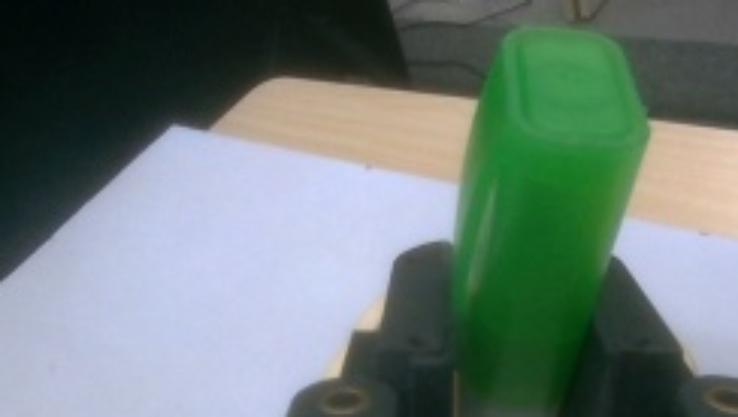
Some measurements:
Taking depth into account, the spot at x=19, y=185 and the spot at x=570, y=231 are 39 inches apart.
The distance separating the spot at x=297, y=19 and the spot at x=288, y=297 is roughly 41 inches.
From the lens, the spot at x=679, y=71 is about 57 inches away.
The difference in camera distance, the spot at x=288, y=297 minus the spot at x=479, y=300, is 11 inches.
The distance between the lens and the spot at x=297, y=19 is 51 inches.
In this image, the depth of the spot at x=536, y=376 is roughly 3 inches.
